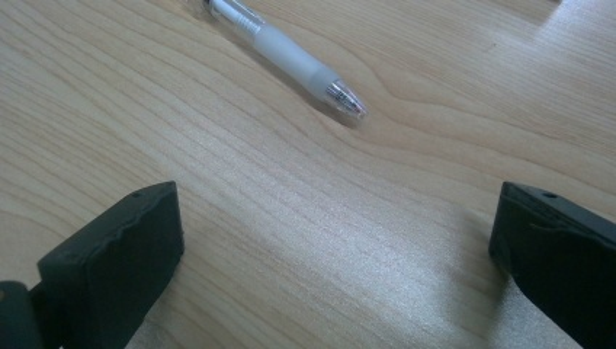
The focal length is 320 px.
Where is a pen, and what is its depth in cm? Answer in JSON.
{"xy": [272, 44], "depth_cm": 12.4}
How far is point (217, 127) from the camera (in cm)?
11.8
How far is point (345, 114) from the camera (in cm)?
12.1
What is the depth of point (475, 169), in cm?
11.0
